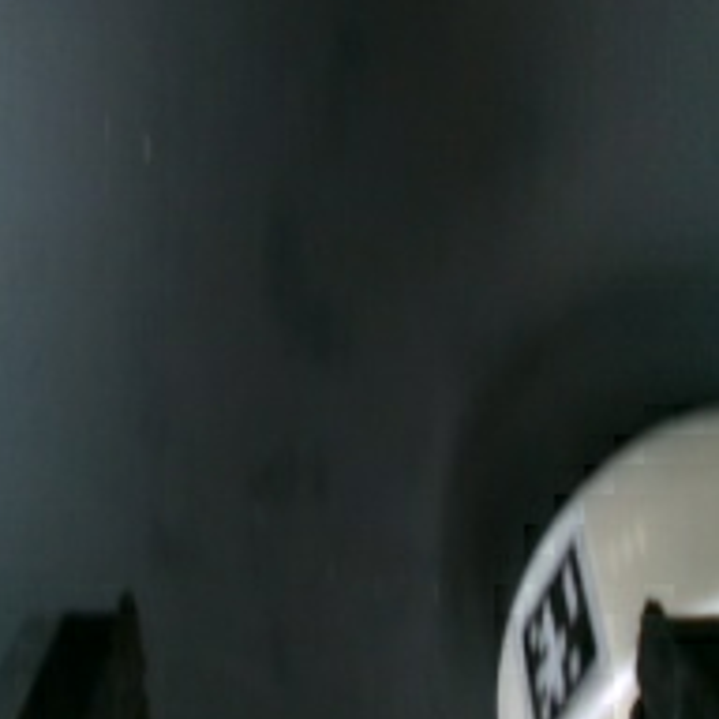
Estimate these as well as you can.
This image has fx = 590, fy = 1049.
<question>Guess how far the spot at [219, 320] is from the lens. (Unit: mm) A rough figure will do. Just the number.</question>
<answer>134</answer>
<question>Is the separation between the spot at [61, 5] and the camera under 230 mm? Yes or no?</question>
<answer>Yes.</answer>
<question>Guess how far the spot at [293, 252] is from the lens. (Unit: mm) A rough figure will do. Just the number.</question>
<answer>129</answer>
<question>Check if the spot at [413, 140] is closer to camera than the spot at [132, 511]. Yes or no?</question>
<answer>Yes.</answer>
<question>the depth at the spot at [125, 222] (mm)? A rough figure will do. Just the number.</question>
<answer>128</answer>
<question>Is the spot at [174, 275] at less than 70 mm from the camera? Yes or no?</question>
<answer>No.</answer>
<question>Between the spot at [413, 140] and the spot at [132, 511], what's the distance (mm)? A rough figure will do. Just the number.</question>
<answer>88</answer>
